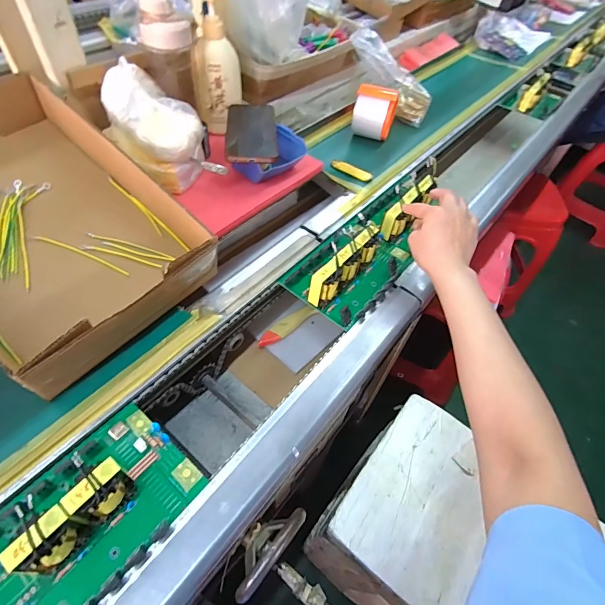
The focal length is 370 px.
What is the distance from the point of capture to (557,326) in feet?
5.32

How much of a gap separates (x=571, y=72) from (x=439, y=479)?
5.255ft

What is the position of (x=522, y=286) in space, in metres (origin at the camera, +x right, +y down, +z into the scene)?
(0.838, -0.061, 1.405)

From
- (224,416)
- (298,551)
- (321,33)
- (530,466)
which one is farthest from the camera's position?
(298,551)

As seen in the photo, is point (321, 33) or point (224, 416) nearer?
point (224, 416)

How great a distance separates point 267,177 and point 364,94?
282mm

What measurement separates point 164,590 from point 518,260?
151.7 centimetres

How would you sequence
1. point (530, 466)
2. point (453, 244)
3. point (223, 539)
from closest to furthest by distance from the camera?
point (530, 466), point (223, 539), point (453, 244)

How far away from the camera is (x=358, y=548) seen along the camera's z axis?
1.762ft

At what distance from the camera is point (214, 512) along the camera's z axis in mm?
326

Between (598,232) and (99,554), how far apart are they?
7.866 feet

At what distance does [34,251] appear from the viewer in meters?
0.44

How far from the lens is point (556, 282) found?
1725 mm

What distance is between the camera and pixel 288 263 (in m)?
0.53

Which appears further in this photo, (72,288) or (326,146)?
(326,146)

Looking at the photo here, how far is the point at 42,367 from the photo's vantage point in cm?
33.6

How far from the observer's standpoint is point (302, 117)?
2.653 feet

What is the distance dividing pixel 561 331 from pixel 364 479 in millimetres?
1444

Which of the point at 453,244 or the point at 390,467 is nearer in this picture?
the point at 453,244

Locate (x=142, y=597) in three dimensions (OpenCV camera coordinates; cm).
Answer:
(-12.6, 23.2, 29.0)

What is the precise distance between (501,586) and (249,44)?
0.81 m

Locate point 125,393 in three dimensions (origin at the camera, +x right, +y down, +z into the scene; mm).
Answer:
(-188, 97, 393)

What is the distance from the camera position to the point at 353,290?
0.51 m
